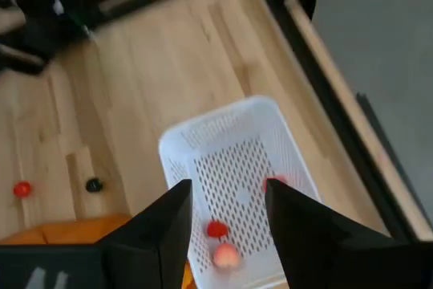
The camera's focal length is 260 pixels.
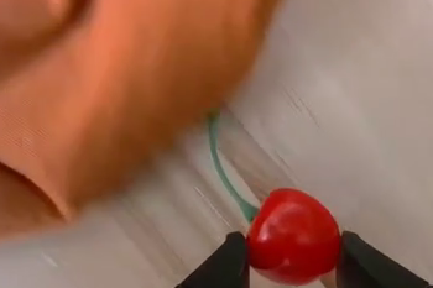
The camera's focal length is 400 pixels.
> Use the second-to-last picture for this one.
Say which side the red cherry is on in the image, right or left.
Left.
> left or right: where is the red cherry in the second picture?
Right.
